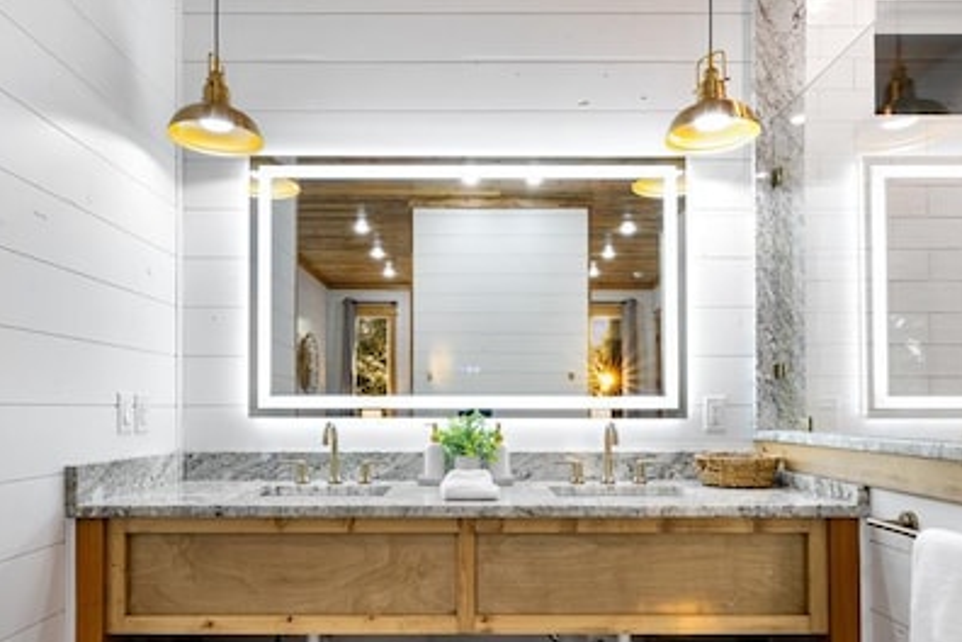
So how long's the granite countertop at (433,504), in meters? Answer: 1.88
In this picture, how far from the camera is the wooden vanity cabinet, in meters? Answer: 1.91
